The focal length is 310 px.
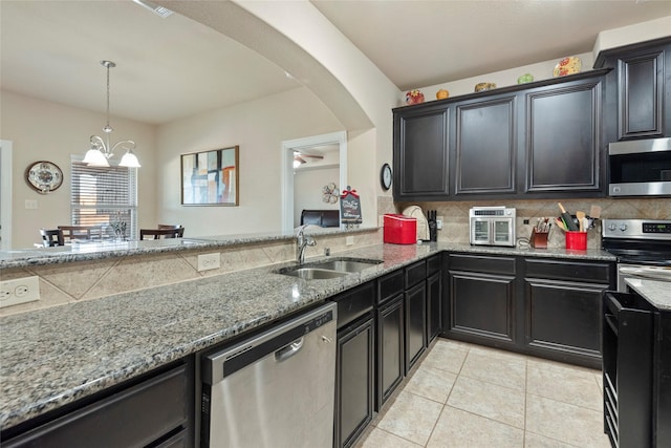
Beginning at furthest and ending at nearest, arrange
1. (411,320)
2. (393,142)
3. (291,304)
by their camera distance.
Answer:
(393,142), (411,320), (291,304)

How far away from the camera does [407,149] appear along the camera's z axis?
3373 mm

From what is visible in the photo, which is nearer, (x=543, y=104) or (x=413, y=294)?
(x=413, y=294)

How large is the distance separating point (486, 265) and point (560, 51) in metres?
2.05

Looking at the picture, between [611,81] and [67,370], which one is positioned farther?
[611,81]

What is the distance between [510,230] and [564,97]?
121 centimetres

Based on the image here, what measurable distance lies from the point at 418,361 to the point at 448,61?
273cm

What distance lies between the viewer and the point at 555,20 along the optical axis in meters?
2.35

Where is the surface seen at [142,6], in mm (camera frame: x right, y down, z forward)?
(-1466, -1645, 2340)

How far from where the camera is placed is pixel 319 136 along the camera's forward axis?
140 inches

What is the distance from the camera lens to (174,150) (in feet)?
16.9

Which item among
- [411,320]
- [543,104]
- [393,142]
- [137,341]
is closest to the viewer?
[137,341]

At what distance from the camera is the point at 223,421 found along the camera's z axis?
2.89 feet

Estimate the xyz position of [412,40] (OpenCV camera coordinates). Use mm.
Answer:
(656, -1563, 2629)

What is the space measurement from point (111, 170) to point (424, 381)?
5.51 m

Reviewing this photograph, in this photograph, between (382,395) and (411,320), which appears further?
(411,320)

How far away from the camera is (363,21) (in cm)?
239

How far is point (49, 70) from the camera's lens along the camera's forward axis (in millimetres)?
3377

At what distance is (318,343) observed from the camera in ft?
4.05

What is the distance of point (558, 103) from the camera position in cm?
266

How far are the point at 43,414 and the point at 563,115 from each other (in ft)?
11.4

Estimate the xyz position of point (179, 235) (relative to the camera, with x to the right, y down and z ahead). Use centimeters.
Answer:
(-181, 13, 359)

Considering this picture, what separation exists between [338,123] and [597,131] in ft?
7.67
